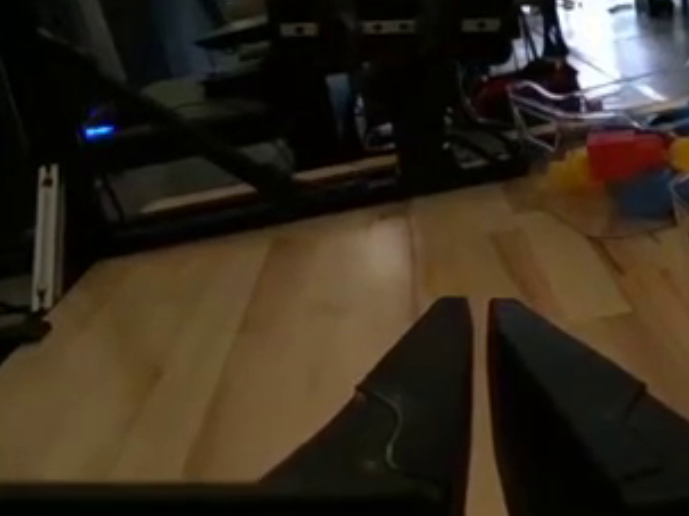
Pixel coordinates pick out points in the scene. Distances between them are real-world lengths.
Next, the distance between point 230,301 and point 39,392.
6.0 inches
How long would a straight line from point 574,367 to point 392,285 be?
19.7 inches
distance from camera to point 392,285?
22.9 inches
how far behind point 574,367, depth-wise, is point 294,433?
13.8 inches
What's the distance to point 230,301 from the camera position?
24.5 inches
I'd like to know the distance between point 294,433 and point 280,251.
11.8 inches
